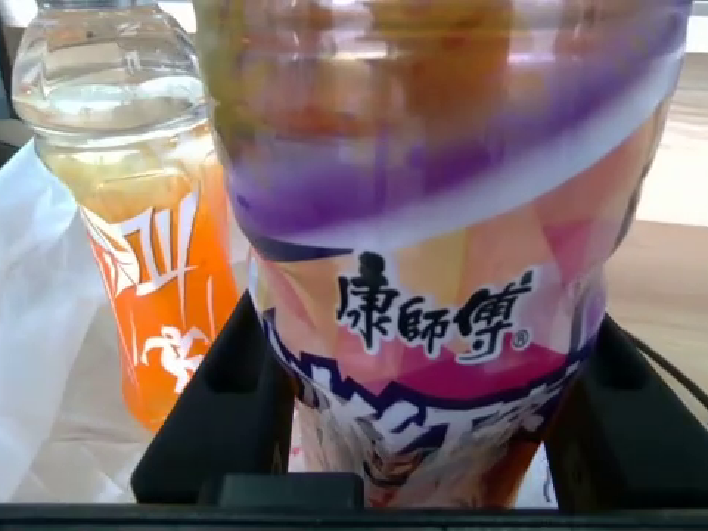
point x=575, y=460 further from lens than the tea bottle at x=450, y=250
Yes
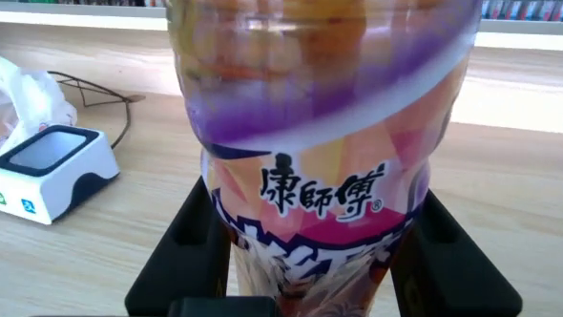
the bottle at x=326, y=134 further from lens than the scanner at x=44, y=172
No
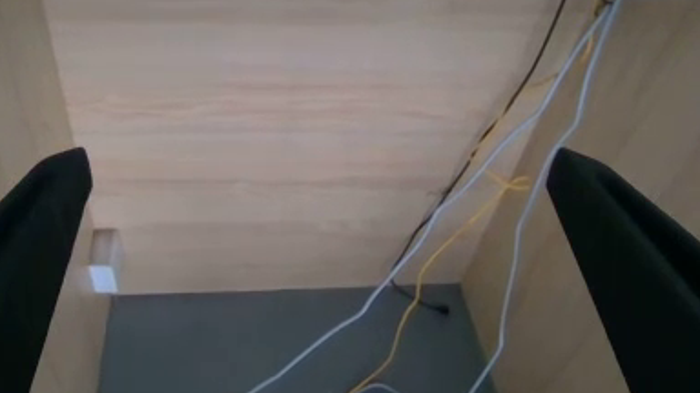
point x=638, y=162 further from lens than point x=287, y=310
No
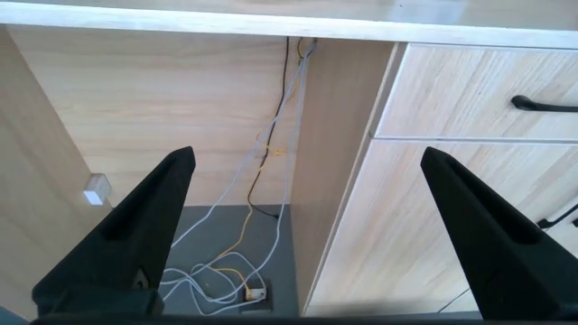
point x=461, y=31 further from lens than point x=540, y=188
No
